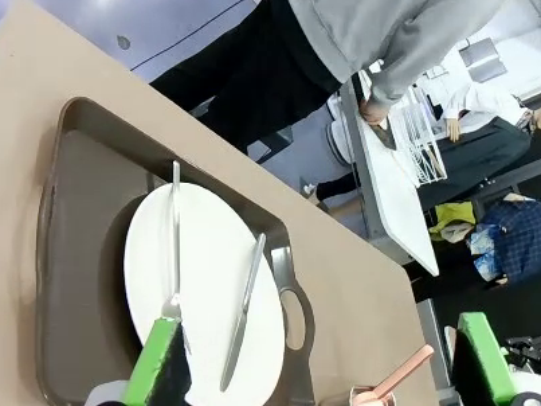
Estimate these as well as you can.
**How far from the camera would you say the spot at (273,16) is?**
Around 1.116 meters.

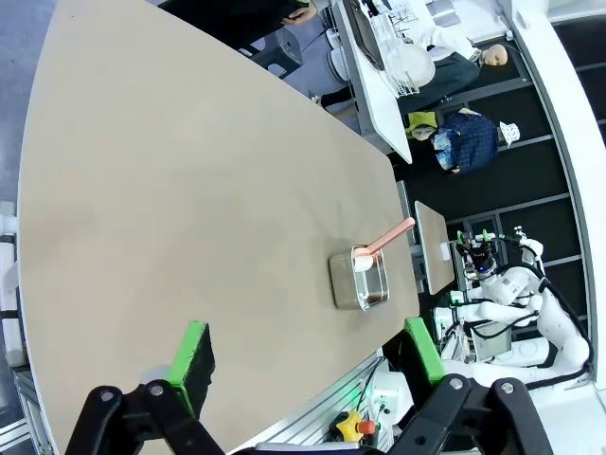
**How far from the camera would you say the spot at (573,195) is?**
Around 3.143 meters.

